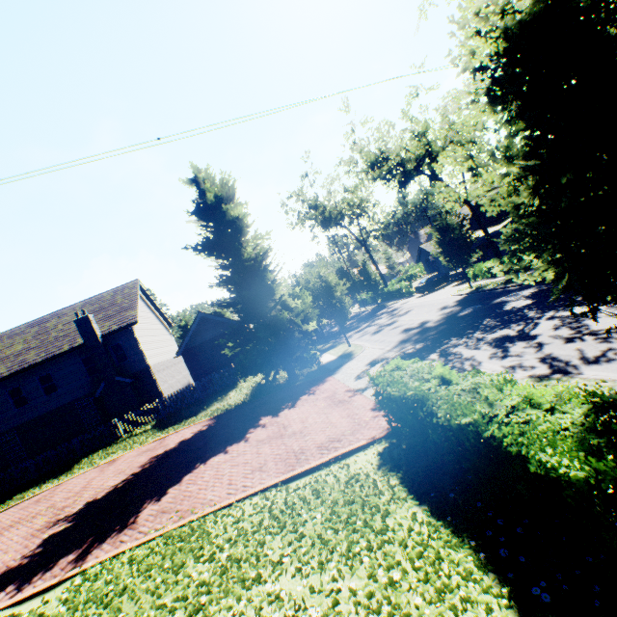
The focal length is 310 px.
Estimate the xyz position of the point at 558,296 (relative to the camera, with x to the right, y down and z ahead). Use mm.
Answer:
(3896, -188, 4805)

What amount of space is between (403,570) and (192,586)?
3624 millimetres

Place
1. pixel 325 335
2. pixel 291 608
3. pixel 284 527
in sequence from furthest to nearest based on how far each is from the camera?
pixel 325 335, pixel 284 527, pixel 291 608

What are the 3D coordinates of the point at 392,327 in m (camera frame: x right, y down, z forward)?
(6.41, 1.43, 23.44)

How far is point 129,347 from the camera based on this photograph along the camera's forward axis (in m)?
23.0

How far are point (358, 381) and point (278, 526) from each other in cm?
891

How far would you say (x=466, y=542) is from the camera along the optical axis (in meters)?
4.41

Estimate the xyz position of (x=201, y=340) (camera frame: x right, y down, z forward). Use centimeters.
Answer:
(-834, 250, 2392)

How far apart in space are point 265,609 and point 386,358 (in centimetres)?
1255

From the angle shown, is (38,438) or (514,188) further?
(38,438)

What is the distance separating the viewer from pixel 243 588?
4.85 m

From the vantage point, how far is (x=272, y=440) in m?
10.8

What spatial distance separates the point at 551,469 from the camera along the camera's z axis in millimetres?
3391

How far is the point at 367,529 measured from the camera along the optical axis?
5145mm

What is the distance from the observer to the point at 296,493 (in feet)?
23.2

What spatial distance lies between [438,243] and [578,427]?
22.6 m

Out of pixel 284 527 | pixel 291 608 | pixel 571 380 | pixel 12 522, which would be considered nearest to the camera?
pixel 291 608

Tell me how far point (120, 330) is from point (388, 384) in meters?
21.8

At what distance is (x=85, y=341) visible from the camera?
72.2 feet

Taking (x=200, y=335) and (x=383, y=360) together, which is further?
(x=200, y=335)

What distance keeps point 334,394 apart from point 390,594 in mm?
9775

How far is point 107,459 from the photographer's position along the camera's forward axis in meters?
16.3

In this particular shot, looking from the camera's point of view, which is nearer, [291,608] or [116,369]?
[291,608]
